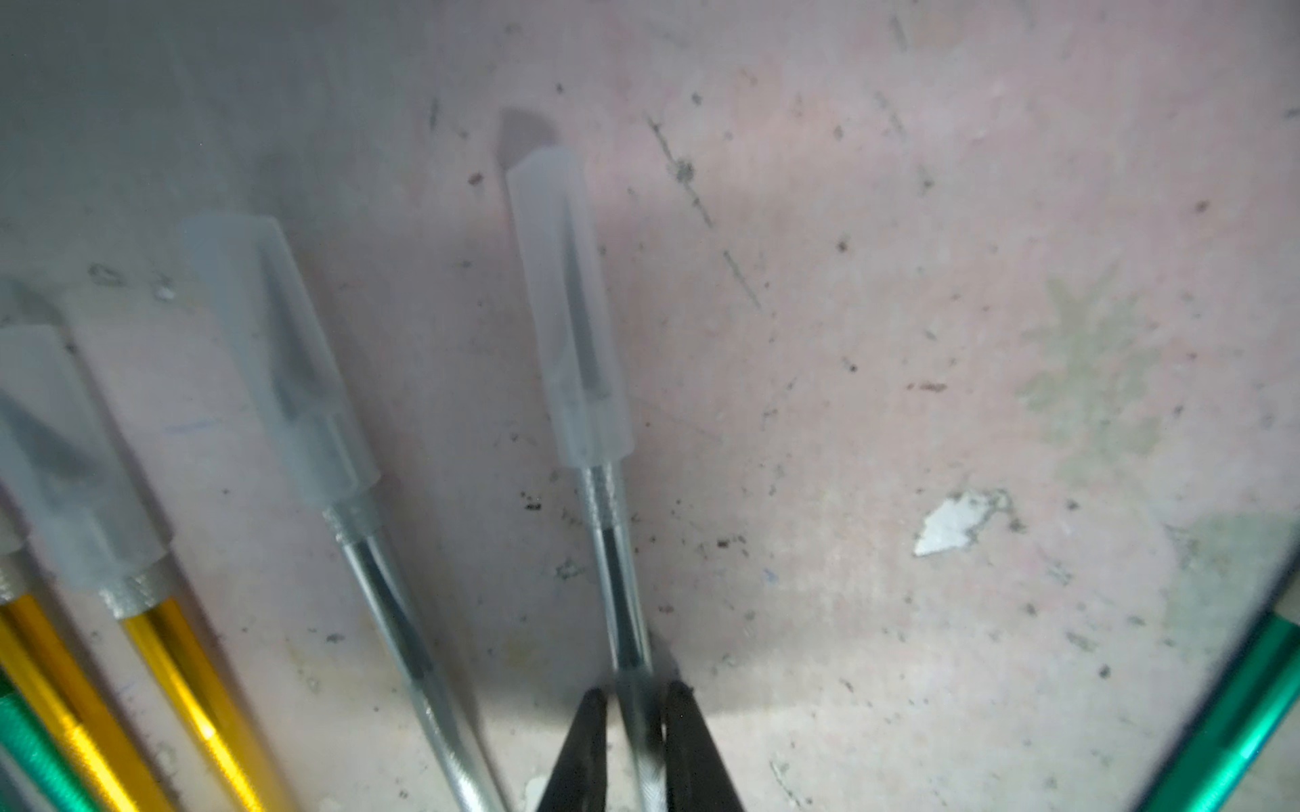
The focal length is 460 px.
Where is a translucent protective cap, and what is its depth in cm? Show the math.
Position in the image: (557, 311)
Endpoints: (533, 313), (606, 299)
Apparent size = sqrt((606 - 533)^2 + (313 - 299)^2) = 74 px
True size ≈ 1.2 cm
Depth = focal length * true size / apparent size = 460 * 1.2 / 74 = 7.5 cm
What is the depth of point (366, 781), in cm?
9.8
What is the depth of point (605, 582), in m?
0.08
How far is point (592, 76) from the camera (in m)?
0.06
